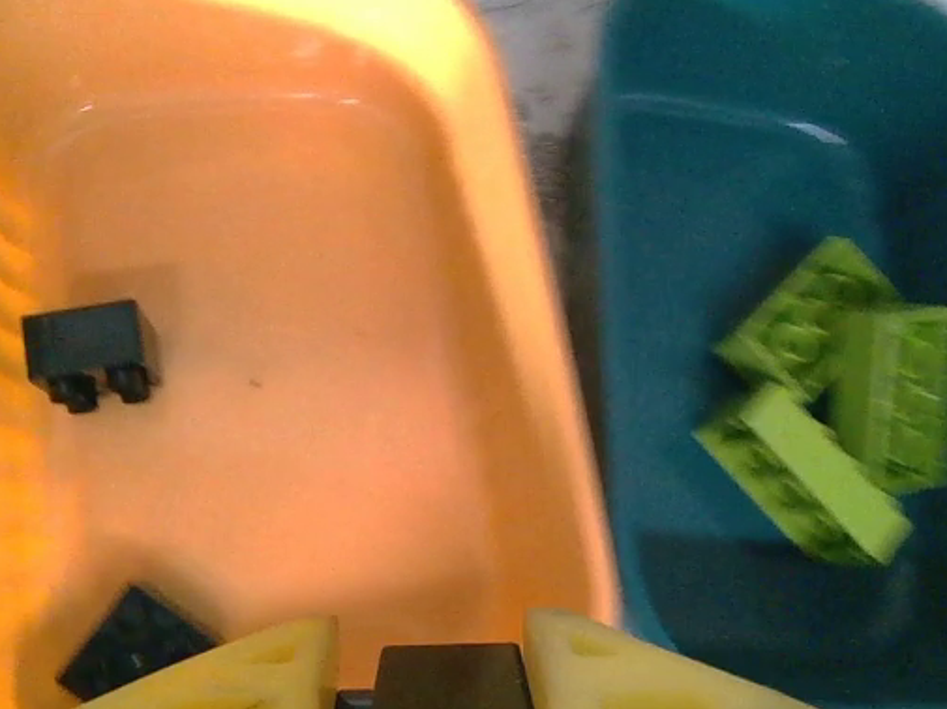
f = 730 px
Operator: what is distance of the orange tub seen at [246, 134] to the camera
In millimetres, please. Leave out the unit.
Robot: 261
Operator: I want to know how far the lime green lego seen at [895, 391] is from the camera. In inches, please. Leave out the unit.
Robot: 10.0
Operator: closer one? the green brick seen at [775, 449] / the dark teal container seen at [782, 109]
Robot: green brick
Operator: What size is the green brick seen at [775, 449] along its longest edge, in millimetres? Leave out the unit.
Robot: 68
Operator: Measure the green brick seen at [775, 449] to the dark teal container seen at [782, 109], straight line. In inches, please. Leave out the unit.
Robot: 6.0
